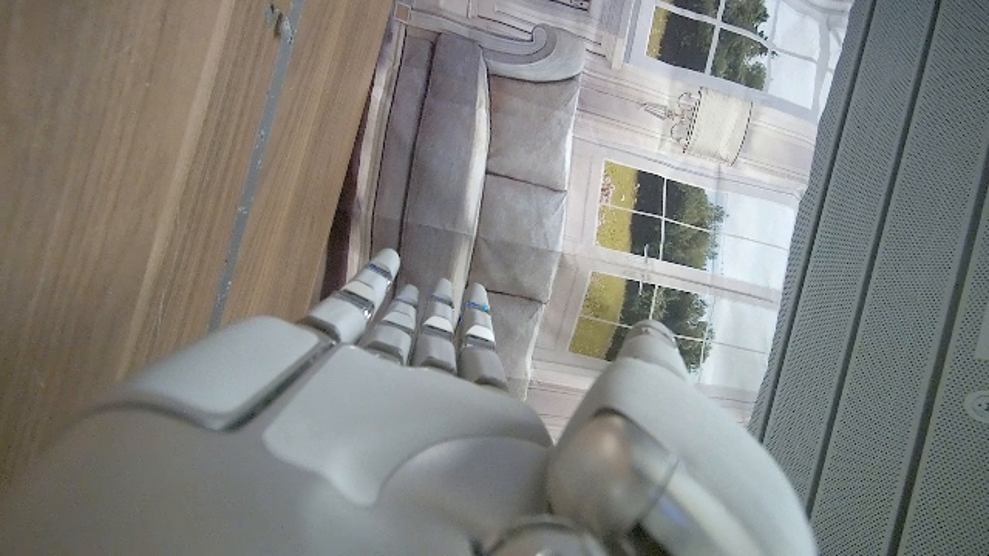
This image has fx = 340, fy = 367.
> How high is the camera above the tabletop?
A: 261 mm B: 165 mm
B: 165 mm
